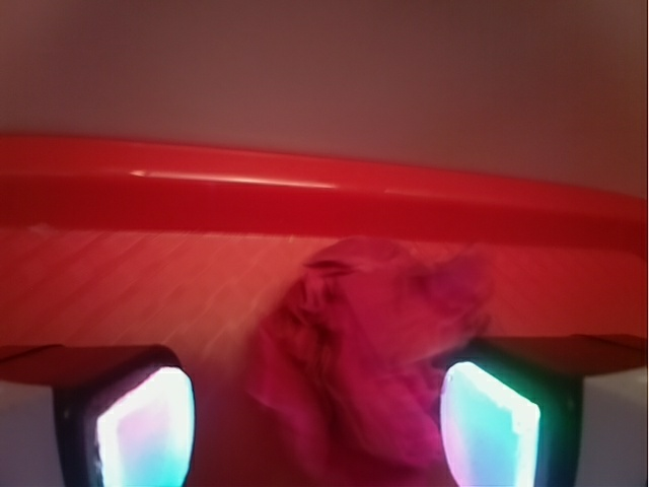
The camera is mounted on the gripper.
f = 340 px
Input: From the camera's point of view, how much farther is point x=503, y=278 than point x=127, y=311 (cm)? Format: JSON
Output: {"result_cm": 3.3}
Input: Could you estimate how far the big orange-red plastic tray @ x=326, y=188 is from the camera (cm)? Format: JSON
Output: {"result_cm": 11.5}
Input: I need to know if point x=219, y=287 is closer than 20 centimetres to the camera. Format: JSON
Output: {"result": true}
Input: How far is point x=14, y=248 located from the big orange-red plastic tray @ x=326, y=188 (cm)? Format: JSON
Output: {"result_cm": 9.6}
